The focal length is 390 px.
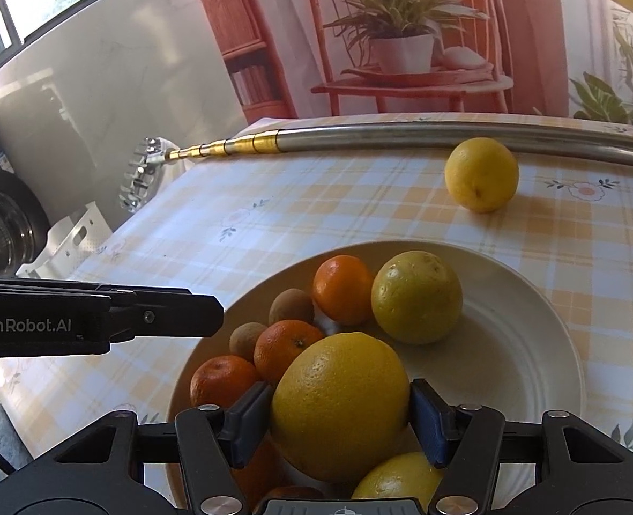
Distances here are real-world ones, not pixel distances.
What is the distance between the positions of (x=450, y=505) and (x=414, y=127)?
40.6 centimetres

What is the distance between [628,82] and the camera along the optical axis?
52.8 centimetres

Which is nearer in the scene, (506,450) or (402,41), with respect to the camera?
(506,450)

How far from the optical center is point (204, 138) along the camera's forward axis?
4.586 ft

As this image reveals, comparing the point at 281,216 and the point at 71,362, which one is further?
the point at 281,216

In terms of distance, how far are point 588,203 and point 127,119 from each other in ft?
4.669

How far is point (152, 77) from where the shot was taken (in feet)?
4.032

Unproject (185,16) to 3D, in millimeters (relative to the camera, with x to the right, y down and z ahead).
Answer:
(-450, -819, 1131)

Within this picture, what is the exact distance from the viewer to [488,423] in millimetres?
80

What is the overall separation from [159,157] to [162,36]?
2.601ft

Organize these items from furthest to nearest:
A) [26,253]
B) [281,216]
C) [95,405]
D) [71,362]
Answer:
[26,253]
[281,216]
[71,362]
[95,405]

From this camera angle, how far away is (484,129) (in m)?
0.363

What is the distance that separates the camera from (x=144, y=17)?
1.103m

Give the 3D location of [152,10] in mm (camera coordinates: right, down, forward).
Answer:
(-565, -849, 1098)

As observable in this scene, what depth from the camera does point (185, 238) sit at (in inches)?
16.39

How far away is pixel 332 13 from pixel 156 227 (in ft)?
2.141

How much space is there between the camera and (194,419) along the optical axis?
8.6cm

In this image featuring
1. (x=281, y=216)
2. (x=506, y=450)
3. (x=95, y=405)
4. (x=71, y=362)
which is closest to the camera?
(x=506, y=450)

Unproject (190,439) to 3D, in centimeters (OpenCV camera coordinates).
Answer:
(-2.8, 3.8, 7.7)

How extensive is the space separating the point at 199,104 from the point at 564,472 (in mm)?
1476

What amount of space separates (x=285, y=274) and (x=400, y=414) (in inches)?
4.79

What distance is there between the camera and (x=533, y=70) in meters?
0.645

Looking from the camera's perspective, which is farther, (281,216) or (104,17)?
(104,17)
